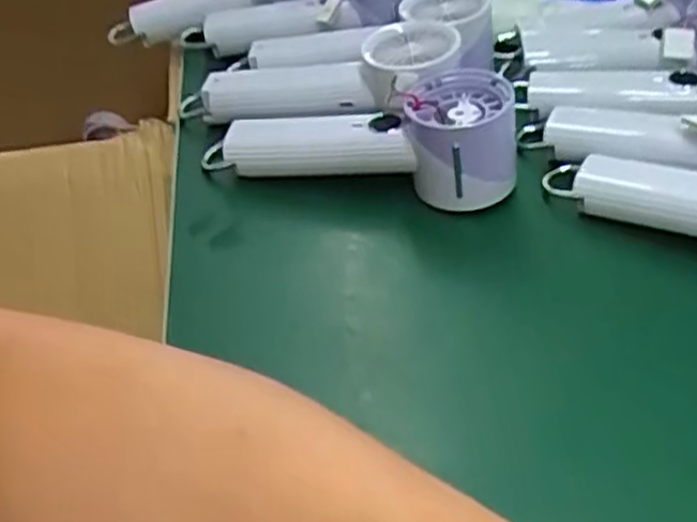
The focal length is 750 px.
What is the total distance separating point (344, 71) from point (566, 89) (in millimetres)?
147

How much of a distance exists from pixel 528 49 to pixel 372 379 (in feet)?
0.93

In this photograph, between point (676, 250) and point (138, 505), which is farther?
point (676, 250)

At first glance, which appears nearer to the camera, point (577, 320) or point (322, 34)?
point (577, 320)

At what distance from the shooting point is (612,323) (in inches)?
15.85

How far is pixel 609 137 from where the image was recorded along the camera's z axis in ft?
1.49

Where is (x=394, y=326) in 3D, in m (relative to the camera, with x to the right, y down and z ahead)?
(0.024, 0.034, 0.388)

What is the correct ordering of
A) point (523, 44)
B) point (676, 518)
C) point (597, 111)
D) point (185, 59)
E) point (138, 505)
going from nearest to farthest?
point (138, 505)
point (676, 518)
point (597, 111)
point (523, 44)
point (185, 59)

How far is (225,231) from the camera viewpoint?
0.42 meters

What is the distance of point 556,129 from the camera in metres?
0.47

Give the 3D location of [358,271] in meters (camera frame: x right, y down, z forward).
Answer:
(0.006, 0.006, 0.424)

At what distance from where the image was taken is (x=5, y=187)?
0.53 m

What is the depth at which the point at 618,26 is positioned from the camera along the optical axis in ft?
1.75

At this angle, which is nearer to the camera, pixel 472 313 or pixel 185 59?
pixel 472 313

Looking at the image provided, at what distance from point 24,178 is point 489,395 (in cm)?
34.8

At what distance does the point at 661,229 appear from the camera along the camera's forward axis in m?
0.42

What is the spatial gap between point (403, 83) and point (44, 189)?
0.26m

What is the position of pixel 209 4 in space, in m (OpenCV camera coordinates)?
(-0.103, -0.190, 0.565)

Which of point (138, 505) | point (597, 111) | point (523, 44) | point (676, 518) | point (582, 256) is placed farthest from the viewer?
point (523, 44)

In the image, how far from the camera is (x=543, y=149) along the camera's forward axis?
47.3 centimetres

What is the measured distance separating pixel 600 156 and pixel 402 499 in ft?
0.94

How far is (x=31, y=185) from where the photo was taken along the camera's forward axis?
20.65 inches

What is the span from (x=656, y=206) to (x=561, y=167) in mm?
62
